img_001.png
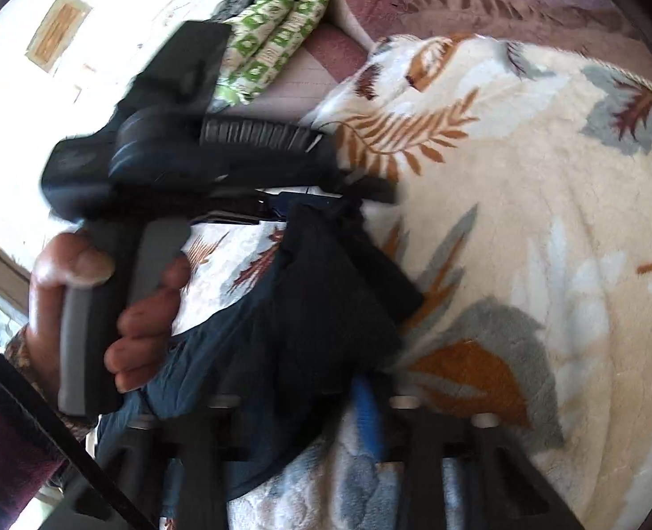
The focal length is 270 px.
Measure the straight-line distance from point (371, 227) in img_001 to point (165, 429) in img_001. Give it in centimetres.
14.9cm.

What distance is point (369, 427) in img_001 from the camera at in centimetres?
7.4cm.

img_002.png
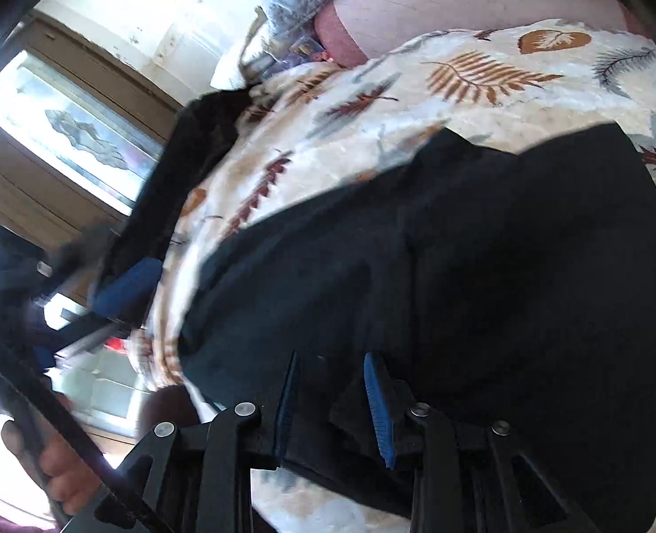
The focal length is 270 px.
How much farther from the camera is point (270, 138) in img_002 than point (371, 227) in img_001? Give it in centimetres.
24.3cm.

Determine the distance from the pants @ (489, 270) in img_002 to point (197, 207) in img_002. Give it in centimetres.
48.8cm.

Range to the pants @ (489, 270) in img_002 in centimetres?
10.9cm.

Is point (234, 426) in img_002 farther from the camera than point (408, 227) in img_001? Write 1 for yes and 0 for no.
0

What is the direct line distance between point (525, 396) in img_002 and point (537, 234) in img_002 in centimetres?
7.4cm.

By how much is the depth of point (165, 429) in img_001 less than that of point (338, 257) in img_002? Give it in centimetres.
9.9cm.

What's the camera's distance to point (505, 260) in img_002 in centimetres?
10.6cm.

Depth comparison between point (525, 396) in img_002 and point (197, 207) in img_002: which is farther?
Point (197, 207) in img_002.

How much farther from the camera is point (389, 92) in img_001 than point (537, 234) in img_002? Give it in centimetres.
18.1cm.

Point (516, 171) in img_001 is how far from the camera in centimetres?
11.2cm.

